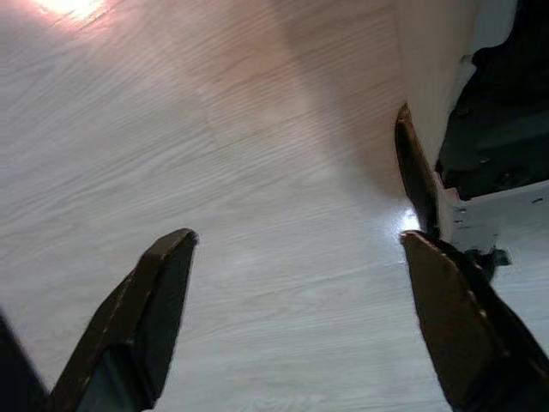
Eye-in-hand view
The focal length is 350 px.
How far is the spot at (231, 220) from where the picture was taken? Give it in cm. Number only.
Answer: 52.1
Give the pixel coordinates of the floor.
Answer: (214, 215)
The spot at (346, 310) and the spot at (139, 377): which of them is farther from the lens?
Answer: spot at (346, 310)
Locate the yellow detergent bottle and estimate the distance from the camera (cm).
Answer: can't see any yellow detergent bottle
